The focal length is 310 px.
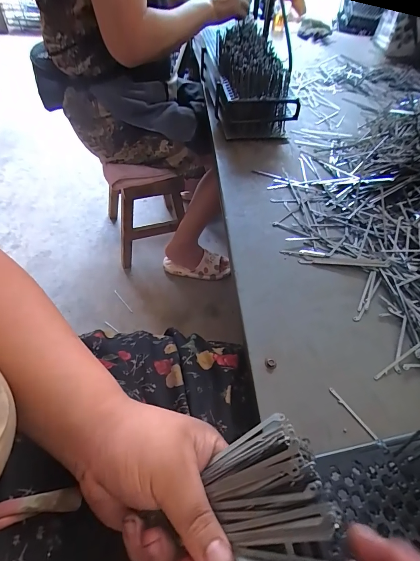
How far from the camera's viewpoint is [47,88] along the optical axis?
706mm

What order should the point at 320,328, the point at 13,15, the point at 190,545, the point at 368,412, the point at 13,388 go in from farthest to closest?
the point at 13,15 → the point at 320,328 → the point at 368,412 → the point at 13,388 → the point at 190,545

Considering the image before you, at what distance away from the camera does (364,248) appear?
19.12 inches

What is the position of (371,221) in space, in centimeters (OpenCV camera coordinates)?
(27.2, -9.9, 52.1)

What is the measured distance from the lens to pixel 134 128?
0.754 m

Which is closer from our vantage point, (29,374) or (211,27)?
(29,374)

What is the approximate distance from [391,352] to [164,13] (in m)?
0.780

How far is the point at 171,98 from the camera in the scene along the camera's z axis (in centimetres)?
83.9

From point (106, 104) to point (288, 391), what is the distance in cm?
69.5

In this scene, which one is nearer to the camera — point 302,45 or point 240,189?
point 240,189

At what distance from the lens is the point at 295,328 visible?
40.1 centimetres

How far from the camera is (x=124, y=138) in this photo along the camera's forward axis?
0.769m

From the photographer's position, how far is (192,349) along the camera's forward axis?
428 mm

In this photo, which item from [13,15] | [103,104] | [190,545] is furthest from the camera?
[13,15]

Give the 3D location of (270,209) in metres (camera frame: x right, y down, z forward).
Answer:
(0.105, -0.123, 0.533)

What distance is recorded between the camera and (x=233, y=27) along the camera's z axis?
2.553 ft

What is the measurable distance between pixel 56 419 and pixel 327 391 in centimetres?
27.7

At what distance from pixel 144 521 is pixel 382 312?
14.48 inches

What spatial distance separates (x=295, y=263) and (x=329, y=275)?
0.167ft

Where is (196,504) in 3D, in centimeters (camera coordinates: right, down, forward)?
(-0.7, 12.7, 17.5)

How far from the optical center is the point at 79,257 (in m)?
1.079

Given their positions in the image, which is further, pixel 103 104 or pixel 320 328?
pixel 103 104

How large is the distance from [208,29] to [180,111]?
0.688 feet
